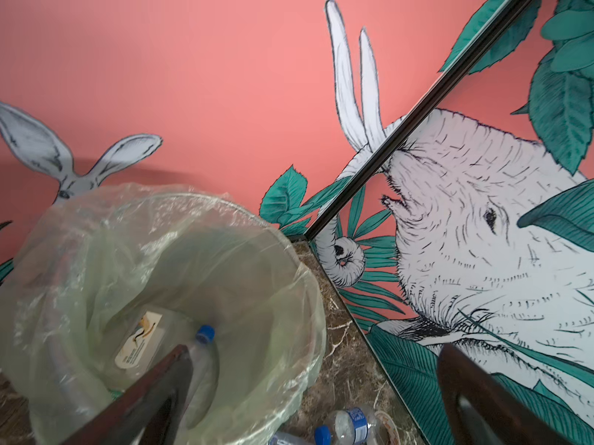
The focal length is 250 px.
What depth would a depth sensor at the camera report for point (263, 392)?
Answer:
Around 26.5 centimetres
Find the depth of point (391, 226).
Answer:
Around 76.3 centimetres
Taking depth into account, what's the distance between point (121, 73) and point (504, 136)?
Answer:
Around 74.6 centimetres
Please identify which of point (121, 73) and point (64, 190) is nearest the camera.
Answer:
Point (121, 73)
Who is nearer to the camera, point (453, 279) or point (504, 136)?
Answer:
Point (504, 136)
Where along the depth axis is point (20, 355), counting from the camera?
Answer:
Around 18.5 centimetres
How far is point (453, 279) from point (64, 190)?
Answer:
Around 81.9 centimetres
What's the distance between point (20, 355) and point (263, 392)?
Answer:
Around 19.0 centimetres
